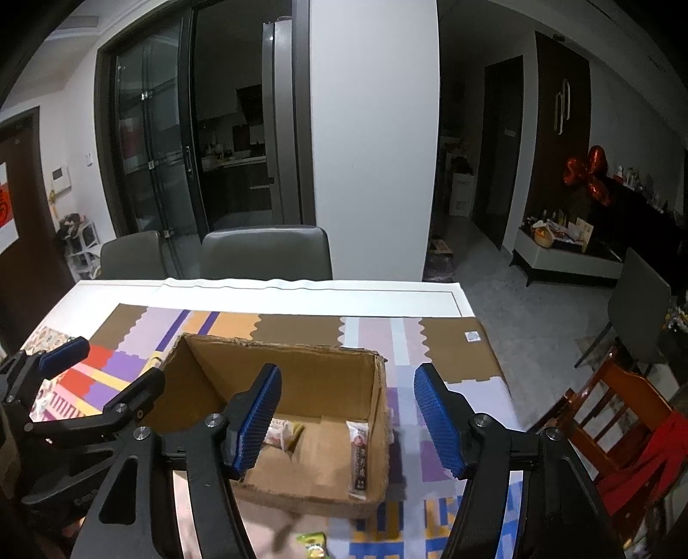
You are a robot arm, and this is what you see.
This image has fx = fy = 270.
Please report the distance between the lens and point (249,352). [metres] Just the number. 0.268
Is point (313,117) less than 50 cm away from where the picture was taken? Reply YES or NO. NO
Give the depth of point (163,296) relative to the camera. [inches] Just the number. 23.5
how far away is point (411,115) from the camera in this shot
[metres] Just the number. 0.982
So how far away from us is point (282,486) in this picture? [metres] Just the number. 0.257
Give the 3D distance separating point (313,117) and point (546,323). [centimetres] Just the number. 195.4
